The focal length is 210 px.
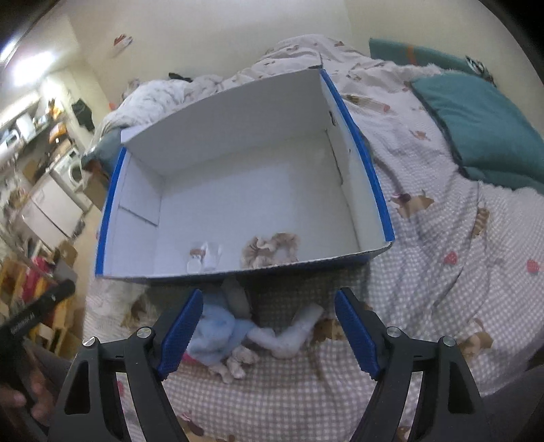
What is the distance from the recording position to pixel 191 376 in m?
0.192

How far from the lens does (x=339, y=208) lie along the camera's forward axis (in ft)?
0.865

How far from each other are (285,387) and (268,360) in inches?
1.50

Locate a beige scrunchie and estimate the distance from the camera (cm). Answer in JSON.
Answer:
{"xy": [268, 250], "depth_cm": 26.1}

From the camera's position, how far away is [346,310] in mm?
93

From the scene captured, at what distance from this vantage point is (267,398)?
15.7 centimetres

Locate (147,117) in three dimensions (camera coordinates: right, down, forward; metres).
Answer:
(-0.489, -0.472, 0.628)

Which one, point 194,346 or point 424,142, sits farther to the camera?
point 424,142

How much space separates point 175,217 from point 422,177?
42.2cm

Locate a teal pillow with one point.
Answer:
(476,125)

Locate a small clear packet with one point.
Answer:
[203, 260]

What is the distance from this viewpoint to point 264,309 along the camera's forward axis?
9.41 inches

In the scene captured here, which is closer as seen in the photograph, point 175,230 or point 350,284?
point 350,284

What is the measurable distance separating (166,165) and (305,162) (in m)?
0.255

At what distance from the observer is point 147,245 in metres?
0.314

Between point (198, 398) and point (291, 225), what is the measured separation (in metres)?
0.242

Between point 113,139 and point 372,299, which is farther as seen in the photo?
point 113,139

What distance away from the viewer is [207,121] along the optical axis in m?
0.267

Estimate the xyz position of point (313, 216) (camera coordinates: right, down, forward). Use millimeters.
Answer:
(57, -25, 270)

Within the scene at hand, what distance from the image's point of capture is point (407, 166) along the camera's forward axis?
0.284 m
